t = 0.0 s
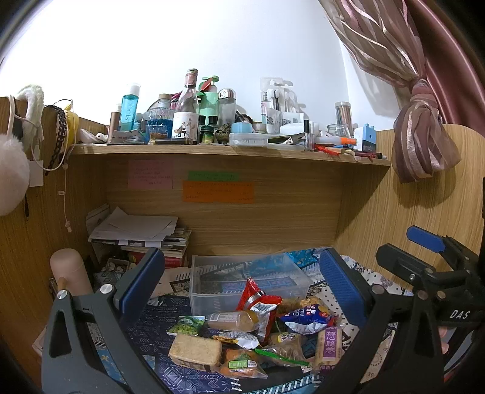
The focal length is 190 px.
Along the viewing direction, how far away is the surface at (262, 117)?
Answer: Approx. 45.8 cm.
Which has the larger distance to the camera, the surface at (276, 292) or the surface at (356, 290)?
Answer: The surface at (276, 292).
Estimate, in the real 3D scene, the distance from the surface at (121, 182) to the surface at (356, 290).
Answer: Approx. 60.1 cm.
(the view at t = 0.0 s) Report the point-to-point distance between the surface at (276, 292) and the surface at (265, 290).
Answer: Approx. 2.3 cm.
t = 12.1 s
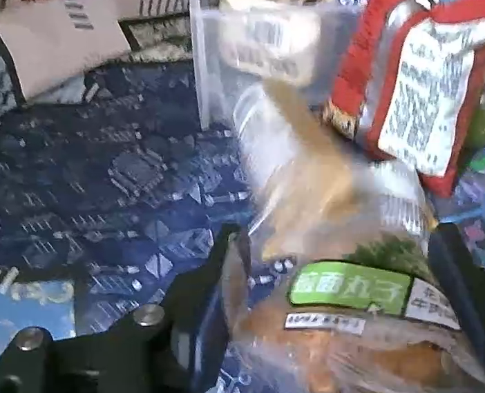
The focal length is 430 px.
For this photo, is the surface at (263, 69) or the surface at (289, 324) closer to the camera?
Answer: The surface at (289, 324).
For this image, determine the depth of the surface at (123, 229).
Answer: Approx. 20.3 cm.
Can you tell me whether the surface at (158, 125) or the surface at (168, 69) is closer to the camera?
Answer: The surface at (158, 125).
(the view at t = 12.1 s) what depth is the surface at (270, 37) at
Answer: Approx. 21.8 cm.
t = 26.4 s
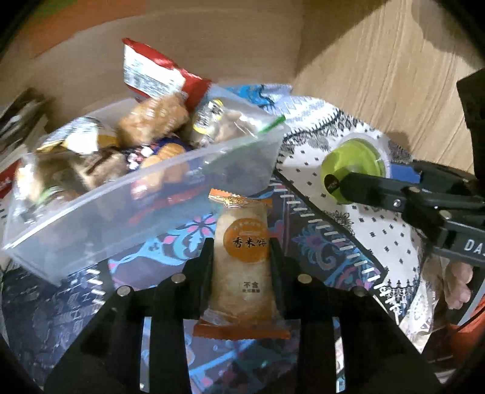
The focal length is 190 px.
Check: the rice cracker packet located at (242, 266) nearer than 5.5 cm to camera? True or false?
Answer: False.
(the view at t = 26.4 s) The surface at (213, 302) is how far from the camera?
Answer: Approx. 8.4 cm.
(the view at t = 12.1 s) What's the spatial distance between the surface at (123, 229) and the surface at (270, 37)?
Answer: Approx. 12.8 cm.
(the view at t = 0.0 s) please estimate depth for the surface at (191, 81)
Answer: Approx. 31.4 cm.
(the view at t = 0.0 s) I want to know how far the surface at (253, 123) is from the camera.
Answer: Approx. 46.1 cm.
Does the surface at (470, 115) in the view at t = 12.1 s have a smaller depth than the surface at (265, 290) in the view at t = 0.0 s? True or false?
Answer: True.
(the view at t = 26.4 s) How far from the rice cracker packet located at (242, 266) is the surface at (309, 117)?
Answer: Approx. 31.3 cm.
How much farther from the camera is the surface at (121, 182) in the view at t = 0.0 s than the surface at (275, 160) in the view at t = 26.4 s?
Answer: 31.2 cm.
